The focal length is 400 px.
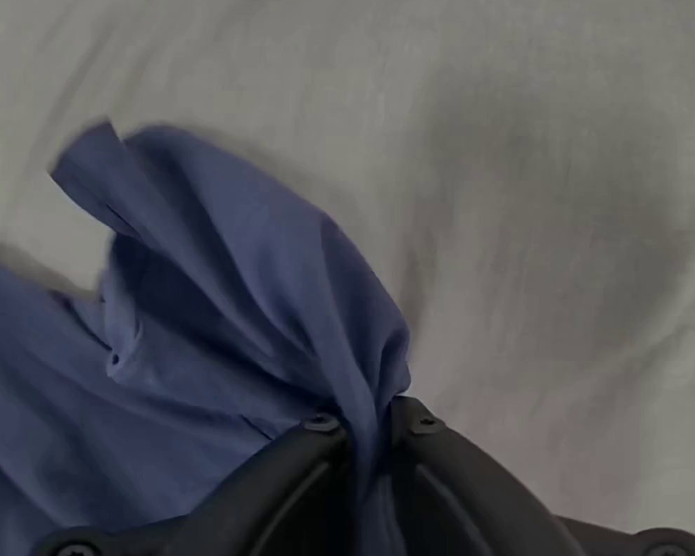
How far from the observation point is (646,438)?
0.384 feet

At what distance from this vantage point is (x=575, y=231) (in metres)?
0.133

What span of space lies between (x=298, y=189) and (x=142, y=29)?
150 mm

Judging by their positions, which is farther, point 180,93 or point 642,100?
point 180,93

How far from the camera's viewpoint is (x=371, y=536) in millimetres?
88

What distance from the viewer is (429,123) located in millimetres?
149

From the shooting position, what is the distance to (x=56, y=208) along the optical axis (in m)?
0.173

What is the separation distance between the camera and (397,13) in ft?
0.524

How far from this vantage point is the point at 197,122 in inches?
6.47

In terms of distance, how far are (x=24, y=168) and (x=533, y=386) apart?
27.7cm

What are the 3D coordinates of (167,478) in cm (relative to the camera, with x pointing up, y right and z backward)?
(-10.5, -9.3, -17.9)

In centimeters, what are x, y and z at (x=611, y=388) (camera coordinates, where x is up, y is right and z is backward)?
(-4.3, 9.5, -12.2)

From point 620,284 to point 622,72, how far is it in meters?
0.102

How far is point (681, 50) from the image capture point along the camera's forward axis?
135mm

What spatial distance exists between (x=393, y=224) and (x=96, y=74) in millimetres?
192

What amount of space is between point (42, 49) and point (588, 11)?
1.144 ft

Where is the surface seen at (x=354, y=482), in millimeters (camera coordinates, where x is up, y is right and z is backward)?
(-52, 1, -95)

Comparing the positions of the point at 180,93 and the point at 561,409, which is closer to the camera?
the point at 561,409

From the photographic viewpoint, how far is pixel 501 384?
0.428ft

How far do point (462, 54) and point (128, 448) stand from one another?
25.8cm
